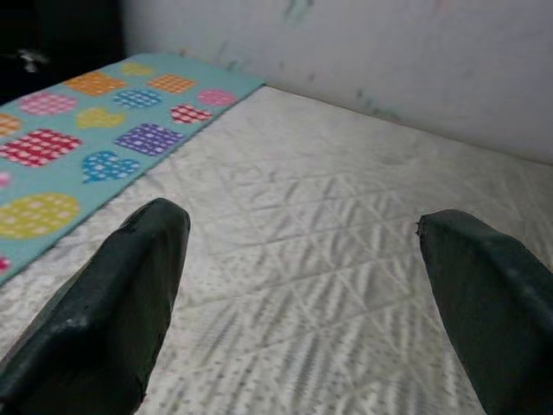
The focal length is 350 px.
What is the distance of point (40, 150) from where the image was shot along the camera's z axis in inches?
30.27

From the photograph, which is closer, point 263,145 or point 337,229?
point 337,229

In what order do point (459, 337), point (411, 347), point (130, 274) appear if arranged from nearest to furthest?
point (130, 274)
point (459, 337)
point (411, 347)

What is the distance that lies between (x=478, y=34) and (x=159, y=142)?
3.122 feet

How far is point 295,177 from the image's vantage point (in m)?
0.846

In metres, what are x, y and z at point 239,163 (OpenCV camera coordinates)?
(-0.093, -0.094, 0.854)

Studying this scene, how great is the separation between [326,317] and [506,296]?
511 millimetres

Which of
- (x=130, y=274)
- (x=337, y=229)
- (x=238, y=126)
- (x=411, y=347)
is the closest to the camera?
(x=130, y=274)

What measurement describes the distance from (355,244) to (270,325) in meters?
0.257

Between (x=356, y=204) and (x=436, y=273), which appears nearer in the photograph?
(x=436, y=273)

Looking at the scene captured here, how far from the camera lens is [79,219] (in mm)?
632

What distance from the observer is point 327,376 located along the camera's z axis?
1.560 ft

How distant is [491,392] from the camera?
0.072 meters

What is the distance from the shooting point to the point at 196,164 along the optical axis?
2.713 feet

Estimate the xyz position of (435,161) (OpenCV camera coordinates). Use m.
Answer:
(0.463, -0.122, 1.038)

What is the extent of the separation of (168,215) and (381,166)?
0.932 meters

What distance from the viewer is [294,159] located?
0.910 meters

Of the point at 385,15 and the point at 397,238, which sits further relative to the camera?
the point at 385,15

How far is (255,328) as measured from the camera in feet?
1.692

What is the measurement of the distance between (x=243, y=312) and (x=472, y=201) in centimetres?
67.7

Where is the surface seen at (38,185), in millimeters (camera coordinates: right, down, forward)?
(-466, -33, 683)

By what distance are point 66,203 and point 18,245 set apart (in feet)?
0.382

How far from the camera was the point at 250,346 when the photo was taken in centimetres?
49.2
